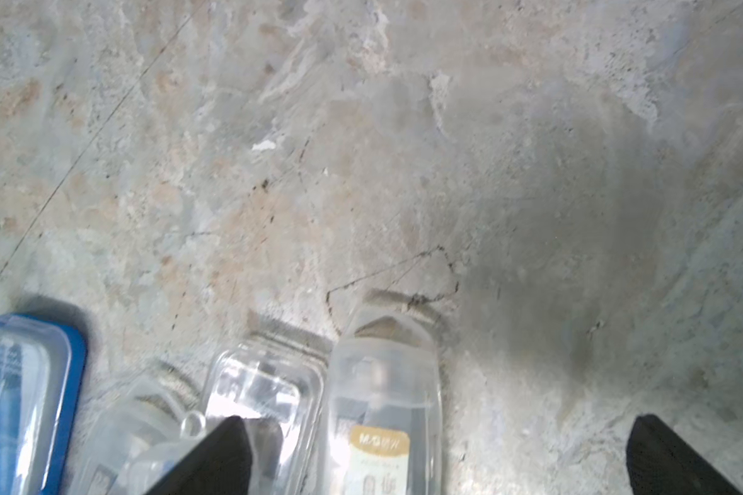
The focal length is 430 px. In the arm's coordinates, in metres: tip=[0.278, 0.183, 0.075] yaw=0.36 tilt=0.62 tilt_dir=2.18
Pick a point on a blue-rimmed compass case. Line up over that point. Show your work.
Blue-rimmed compass case: at (19, 363)
Where the gripper would land: (466, 364)
Gap right in the image ≈ -0.191 m
Gap up in the image ≈ -0.004 m
Image right, in the arm's axes = (cos(yaw), sin(yaw)) = (cos(0.36), sin(0.36)) = (0.936, 0.352)
Image up, in the arm's axes = (-sin(yaw), cos(yaw)) = (-0.352, 0.936)
Move = gap right × image right + gap up × image up = -0.191 × (0.936, 0.352) + (-0.004) × (-0.352, 0.936) = (-0.177, -0.071) m
Goal = tip + move = (0.278, 0.183) + (-0.177, -0.071) = (0.101, 0.112) m
Distance to move = √((-0.177)² + (-0.071)²) = 0.191 m
Lined up before moving (within 0.02 m)? 0.191 ≥ 0.02, so no
